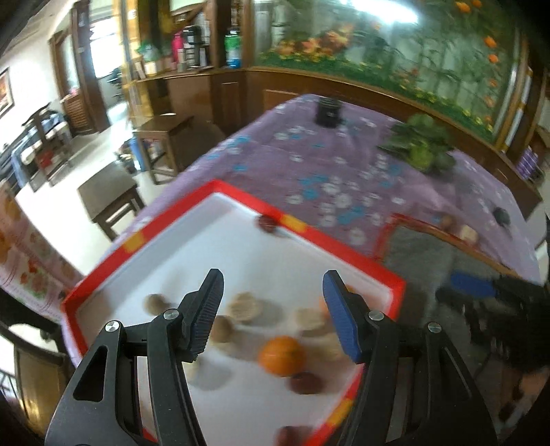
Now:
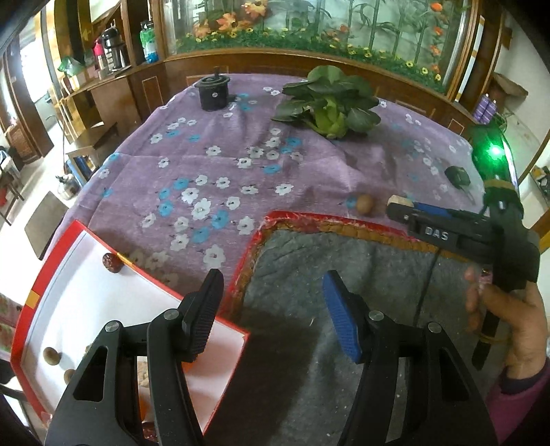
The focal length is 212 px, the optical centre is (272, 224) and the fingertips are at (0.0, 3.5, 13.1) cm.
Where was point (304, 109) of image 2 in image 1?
[410, 145]
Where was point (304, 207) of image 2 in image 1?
[412, 215]
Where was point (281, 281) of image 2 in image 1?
[404, 259]
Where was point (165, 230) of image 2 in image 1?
[312, 209]
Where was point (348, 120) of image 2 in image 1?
[436, 159]
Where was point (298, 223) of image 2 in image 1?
[412, 224]
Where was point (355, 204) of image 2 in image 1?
[440, 220]
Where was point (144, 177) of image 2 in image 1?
[279, 164]
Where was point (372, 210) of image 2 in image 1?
[450, 227]
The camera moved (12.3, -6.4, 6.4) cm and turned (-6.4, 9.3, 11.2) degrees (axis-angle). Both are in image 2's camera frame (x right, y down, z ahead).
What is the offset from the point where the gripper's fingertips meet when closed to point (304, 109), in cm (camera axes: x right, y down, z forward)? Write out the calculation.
Same point in image 1: (410, 145)
Lens distortion: too large to triangulate
Depth ≈ 27.0 cm
Right of the camera ≈ 4.6 cm
Down from the camera ≈ -16.5 cm
Offset = (right, down, depth) − fingertips = (4.6, -16.5, 27.0) − (0.0, 3.5, 13.1) = (4.6, -20.0, 13.9) cm
Between the fingers? no
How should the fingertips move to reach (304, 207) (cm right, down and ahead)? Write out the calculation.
Same point in image 1: (412, 215)
Lens distortion: too large to triangulate
Depth ≈ 23.6 cm
Right of the camera = (x − centre x) × depth ÷ focal length = (304 − 272) × 23.6 ÷ 212 = 3.6 cm
Down from the camera = (y − centre y) × depth ÷ focal length = (207 − 224) × 23.6 ÷ 212 = -1.9 cm
Offset = (right, down, depth) − fingertips = (3.6, -1.9, 23.6) − (0.0, 3.5, 13.1) = (3.6, -5.4, 10.5) cm
Between the fingers? no
